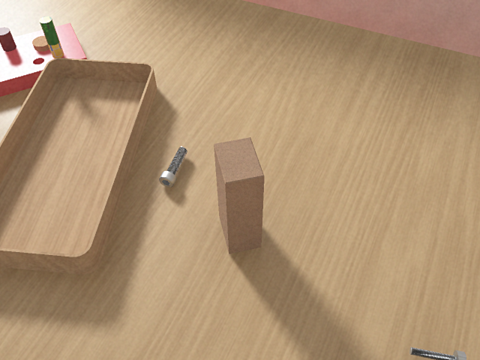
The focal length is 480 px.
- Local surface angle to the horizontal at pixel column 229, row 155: 0 deg
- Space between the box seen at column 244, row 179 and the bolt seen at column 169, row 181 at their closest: 5.7 centimeters
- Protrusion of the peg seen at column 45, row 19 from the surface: 4.8 centimeters
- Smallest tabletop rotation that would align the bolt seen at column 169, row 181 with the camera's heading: 18 deg
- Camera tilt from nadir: 39 deg
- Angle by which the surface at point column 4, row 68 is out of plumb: 90 deg
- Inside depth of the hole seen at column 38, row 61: 0.6 centimeters
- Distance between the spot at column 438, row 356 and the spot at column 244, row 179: 19.5 centimeters
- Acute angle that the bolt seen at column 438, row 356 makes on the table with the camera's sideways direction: 13 deg
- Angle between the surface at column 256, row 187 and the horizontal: 90 deg
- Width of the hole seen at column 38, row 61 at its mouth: 1.4 centimeters
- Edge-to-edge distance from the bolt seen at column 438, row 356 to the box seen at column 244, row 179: 14.4 centimeters
